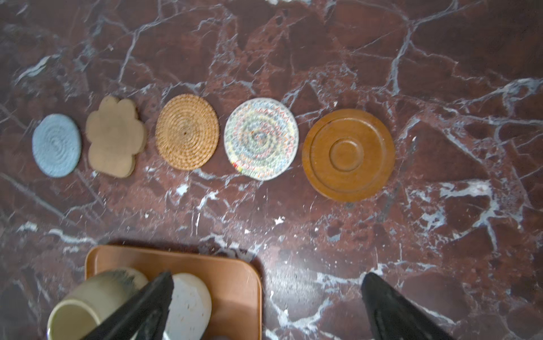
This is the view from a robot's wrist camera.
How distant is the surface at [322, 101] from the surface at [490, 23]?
The distance is about 19.4 centimetres.

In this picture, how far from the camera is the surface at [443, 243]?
23.0 centimetres or so.

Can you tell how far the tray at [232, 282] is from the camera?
Approximately 28.2 centimetres.

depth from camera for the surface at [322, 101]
Looks like 25.6 centimetres.

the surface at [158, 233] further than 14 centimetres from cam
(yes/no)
yes

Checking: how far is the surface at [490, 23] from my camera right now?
Approximately 21.6 centimetres.

